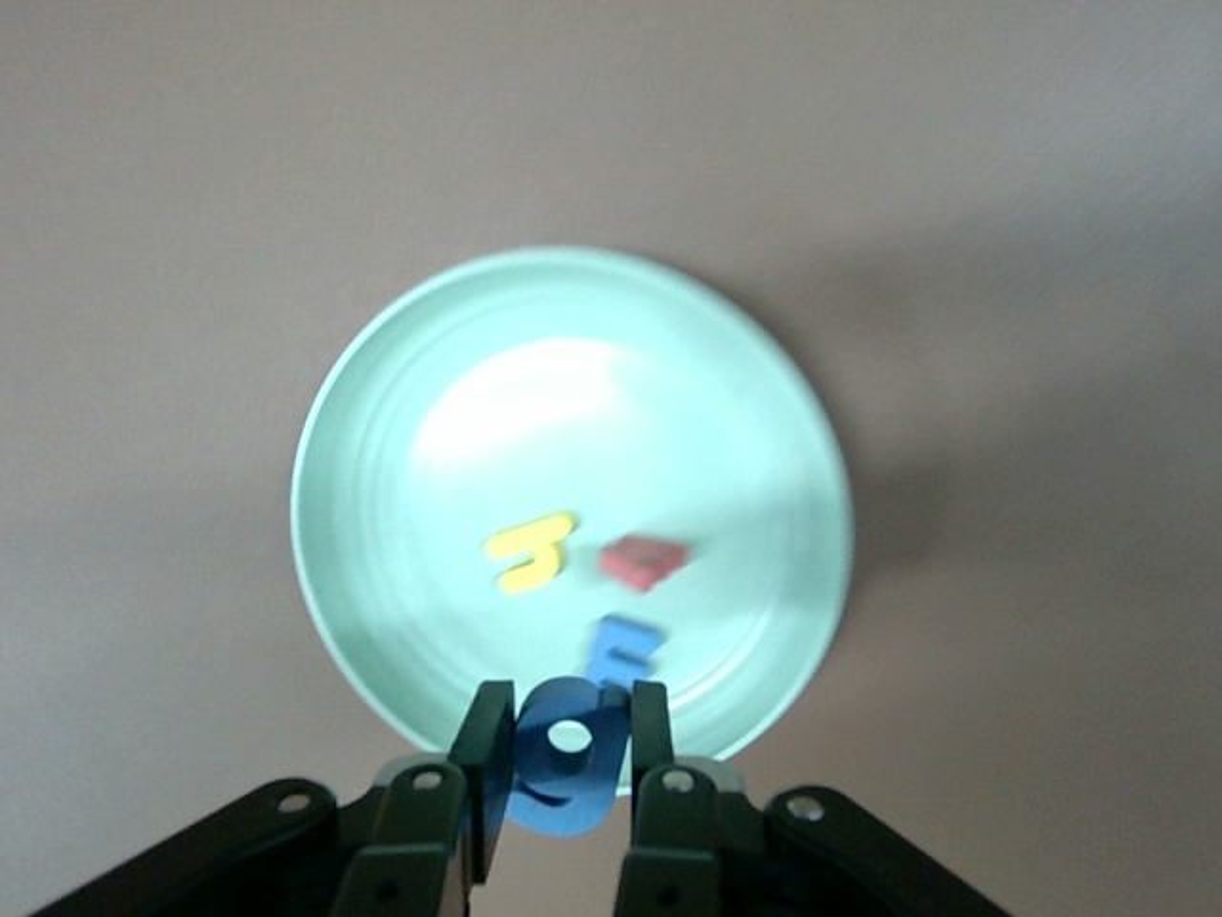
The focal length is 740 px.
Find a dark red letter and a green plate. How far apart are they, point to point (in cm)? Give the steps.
Dark red letter: pixel (644, 560), depth ≈ 27.3 cm
Green plate: pixel (382, 383), depth ≈ 27.0 cm
Gap across the image ≈ 11.5 cm
Depth gap = 27.3 - 27.0 = 0.3 cm
Total distance = sqrt(gap across the image^2 + depth gap^2) = sqrt(11.5^2 + 0.3^2) = 11.5 cm
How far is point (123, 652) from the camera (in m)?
0.327
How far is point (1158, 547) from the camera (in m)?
0.256
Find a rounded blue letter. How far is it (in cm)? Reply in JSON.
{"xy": [566, 761], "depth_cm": 15.0}
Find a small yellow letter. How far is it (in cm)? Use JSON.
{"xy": [531, 545], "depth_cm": 28.1}
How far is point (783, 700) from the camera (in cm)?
25.8
